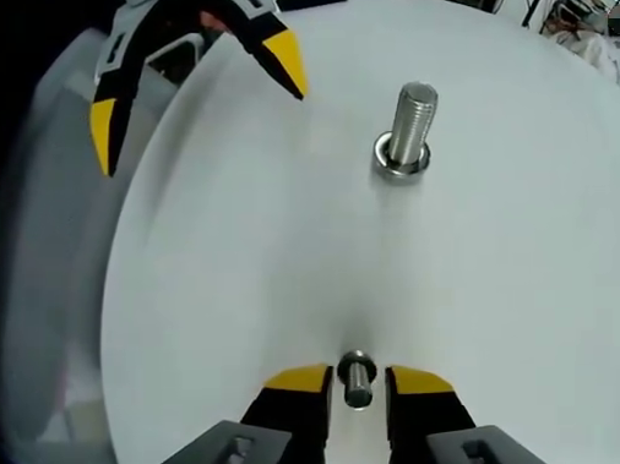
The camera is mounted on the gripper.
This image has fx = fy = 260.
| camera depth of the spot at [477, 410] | 4.0 inches |
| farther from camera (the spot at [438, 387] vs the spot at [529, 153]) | The spot at [529, 153] |
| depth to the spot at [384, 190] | 6.1 inches |
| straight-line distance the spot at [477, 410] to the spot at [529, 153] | 7.9 inches |
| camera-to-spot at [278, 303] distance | 5.6 inches |
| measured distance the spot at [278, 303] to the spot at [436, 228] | 4.1 inches |
